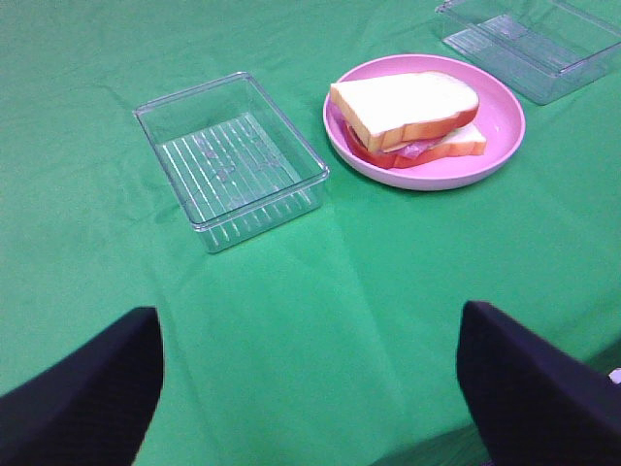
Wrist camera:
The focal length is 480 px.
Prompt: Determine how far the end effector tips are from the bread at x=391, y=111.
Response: 39.2 centimetres

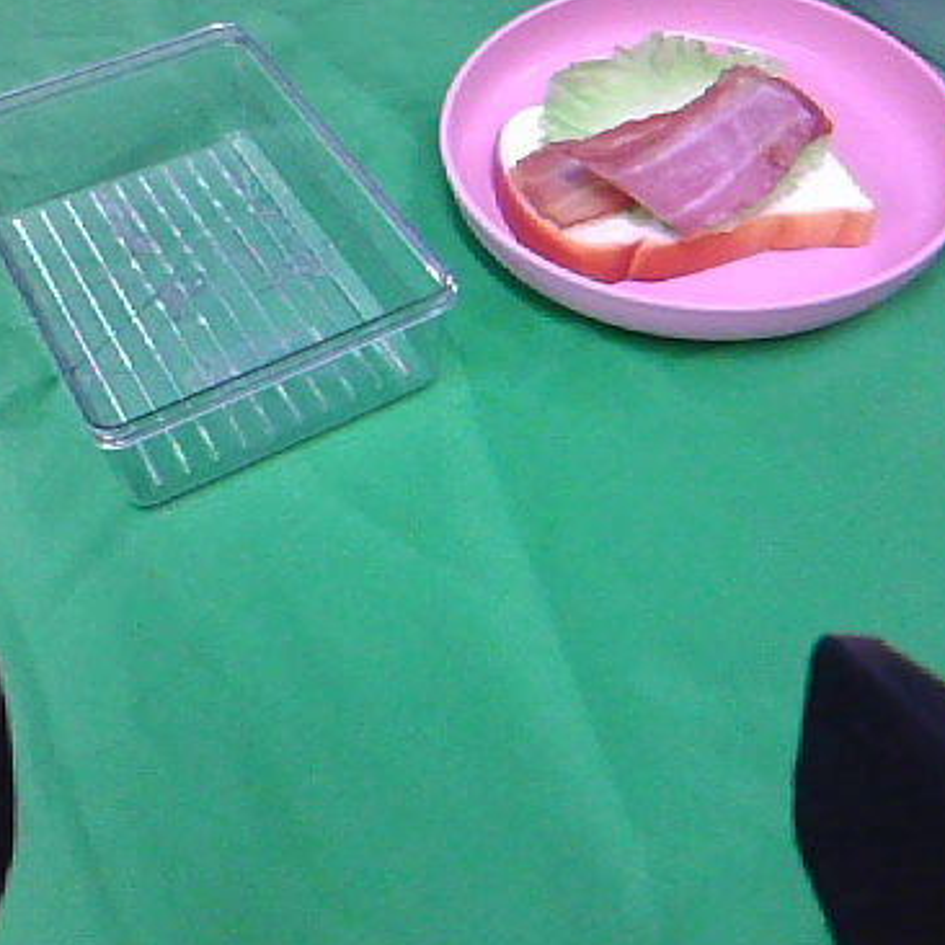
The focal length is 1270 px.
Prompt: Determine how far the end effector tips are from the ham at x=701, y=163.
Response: 41.0 centimetres

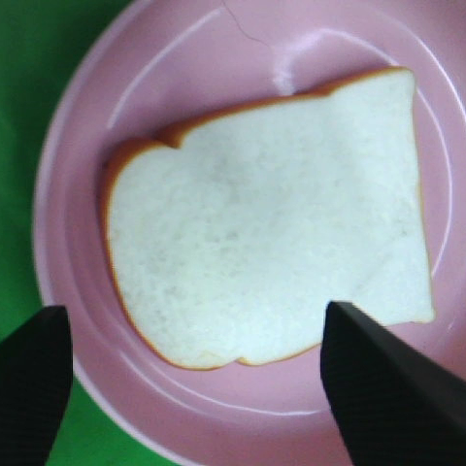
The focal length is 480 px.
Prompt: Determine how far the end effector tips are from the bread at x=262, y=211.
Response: 6.9 centimetres

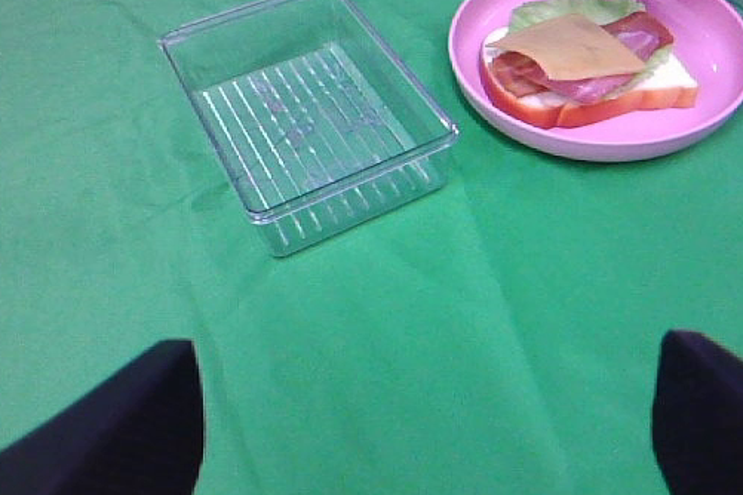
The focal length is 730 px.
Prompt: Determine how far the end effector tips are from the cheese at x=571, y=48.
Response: 42.1 centimetres

